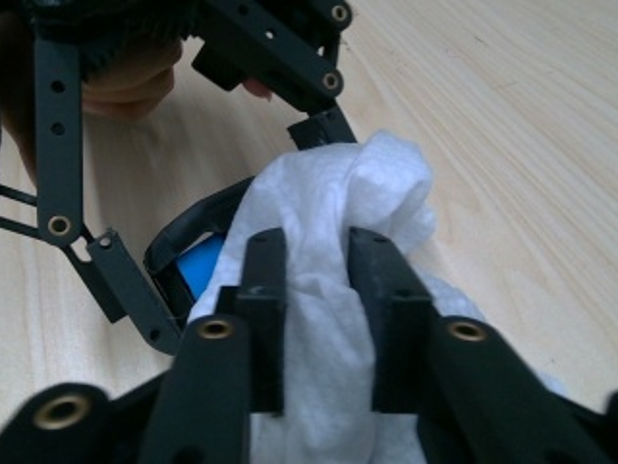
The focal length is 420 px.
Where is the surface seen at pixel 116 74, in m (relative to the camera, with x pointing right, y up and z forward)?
(-0.065, 0.053, 0.136)

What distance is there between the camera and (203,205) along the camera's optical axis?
11.8cm

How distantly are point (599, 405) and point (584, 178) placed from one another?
0.104 metres

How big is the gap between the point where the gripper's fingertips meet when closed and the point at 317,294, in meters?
0.034

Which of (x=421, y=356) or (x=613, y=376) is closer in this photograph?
(x=421, y=356)

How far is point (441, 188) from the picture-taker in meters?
0.187

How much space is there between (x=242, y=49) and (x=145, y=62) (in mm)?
39

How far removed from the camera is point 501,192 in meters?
0.188

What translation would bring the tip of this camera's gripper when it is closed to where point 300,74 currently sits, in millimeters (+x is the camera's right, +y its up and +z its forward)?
(-2, 54, 15)

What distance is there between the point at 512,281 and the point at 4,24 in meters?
0.179

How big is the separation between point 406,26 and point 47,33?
9.06 inches

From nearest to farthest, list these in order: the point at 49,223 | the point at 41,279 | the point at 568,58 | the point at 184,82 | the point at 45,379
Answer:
the point at 49,223 < the point at 45,379 < the point at 41,279 < the point at 184,82 < the point at 568,58

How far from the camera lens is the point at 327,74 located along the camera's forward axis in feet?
0.435

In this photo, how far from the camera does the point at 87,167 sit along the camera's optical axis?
18.1 centimetres

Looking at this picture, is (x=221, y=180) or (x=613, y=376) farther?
(x=221, y=180)

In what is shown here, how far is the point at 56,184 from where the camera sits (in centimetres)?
9.7

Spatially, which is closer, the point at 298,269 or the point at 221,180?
the point at 298,269

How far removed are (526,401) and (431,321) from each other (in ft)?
0.062

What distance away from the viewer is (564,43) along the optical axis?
0.881 feet

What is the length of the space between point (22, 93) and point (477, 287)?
0.159m

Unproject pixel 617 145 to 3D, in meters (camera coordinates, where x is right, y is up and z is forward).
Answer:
(0.146, 0.041, 0.211)

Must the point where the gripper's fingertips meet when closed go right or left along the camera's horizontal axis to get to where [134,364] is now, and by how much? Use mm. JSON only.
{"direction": "left", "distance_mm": 56}

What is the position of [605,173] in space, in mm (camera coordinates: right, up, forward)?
(133, 27, 200)

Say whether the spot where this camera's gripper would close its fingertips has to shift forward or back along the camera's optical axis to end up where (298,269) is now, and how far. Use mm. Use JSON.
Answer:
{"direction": "back", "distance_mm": 30}

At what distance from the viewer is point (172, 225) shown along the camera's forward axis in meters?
0.120

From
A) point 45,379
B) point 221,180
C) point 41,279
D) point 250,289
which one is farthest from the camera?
point 221,180

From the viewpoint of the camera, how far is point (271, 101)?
0.711ft
